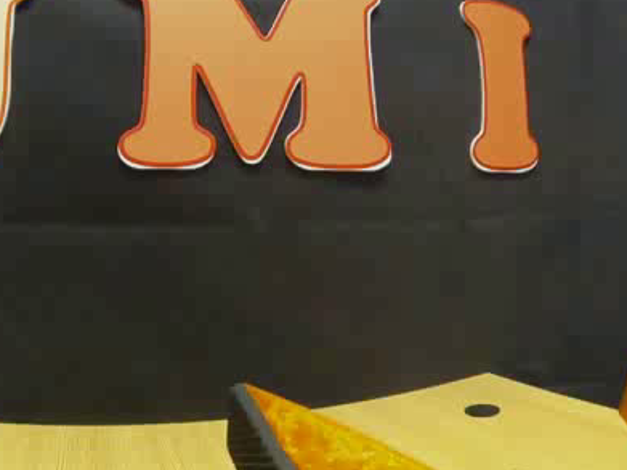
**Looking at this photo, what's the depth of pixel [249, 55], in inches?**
~25.2 in

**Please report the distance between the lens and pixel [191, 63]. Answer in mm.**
~610 mm

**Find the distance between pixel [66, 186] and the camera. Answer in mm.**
~572 mm

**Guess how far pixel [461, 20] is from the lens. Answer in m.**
~0.741 m

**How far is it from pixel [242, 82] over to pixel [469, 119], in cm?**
~35.6 cm

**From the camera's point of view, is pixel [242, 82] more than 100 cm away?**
no

